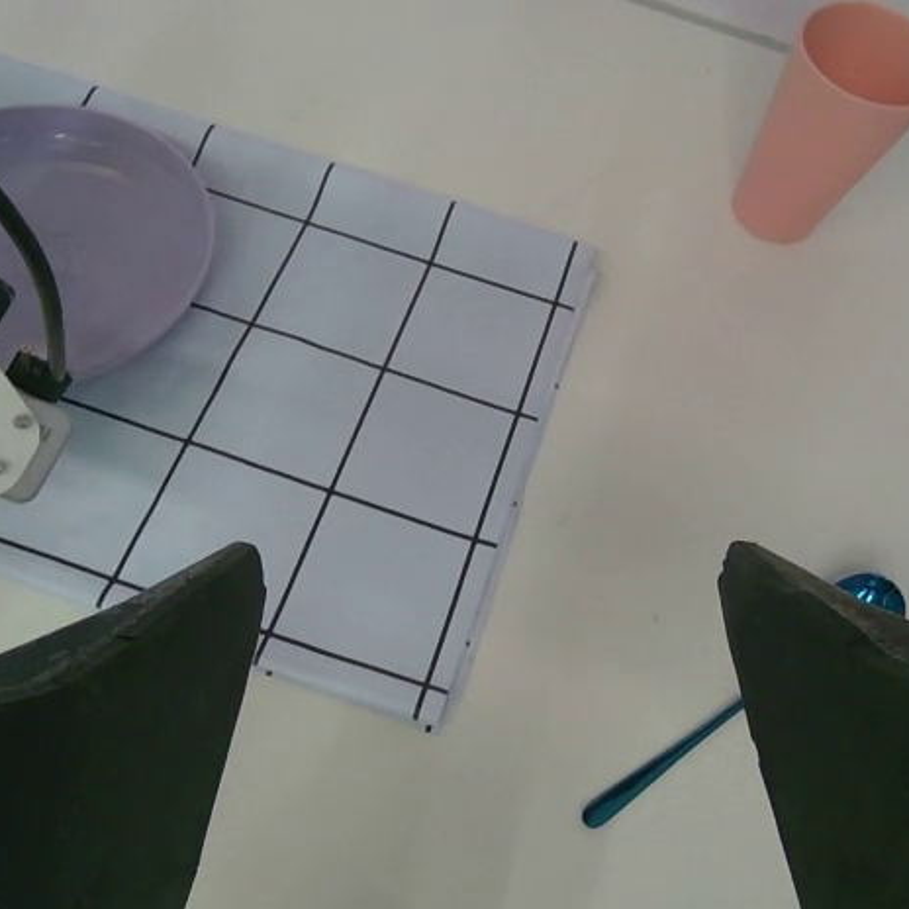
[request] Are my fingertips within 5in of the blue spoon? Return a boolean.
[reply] false
